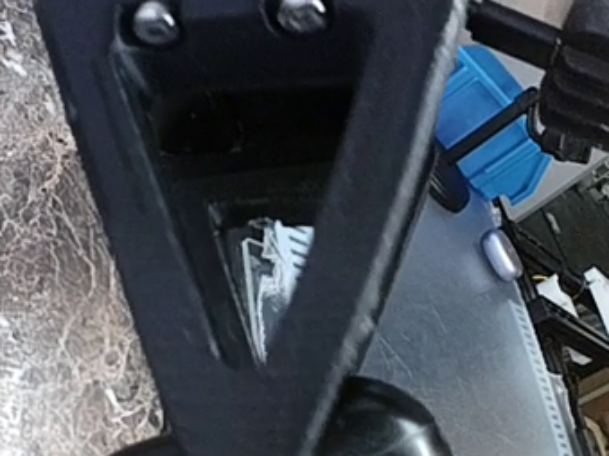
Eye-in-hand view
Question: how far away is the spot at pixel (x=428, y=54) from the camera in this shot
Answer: Around 7.4 centimetres

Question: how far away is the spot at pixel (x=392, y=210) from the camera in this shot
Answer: Around 7.6 centimetres

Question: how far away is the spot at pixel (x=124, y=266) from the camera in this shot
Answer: Around 7.8 centimetres

